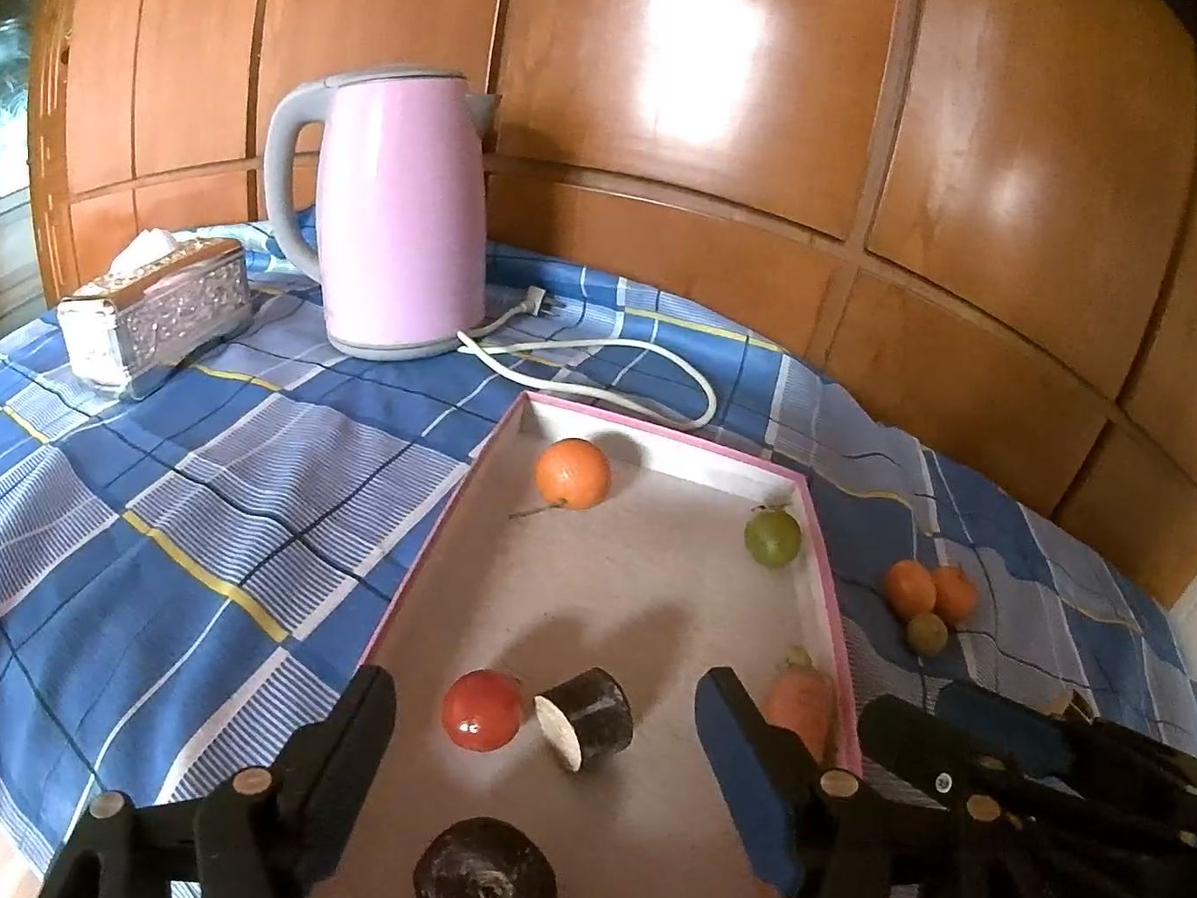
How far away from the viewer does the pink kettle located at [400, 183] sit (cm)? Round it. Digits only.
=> 33
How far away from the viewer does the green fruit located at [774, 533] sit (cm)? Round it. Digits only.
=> 27
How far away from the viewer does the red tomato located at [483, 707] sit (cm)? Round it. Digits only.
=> 18
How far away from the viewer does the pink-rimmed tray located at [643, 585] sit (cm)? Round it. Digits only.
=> 26
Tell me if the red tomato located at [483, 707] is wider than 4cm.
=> No.
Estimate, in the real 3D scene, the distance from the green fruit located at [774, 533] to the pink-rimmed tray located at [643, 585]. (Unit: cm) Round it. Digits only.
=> 8
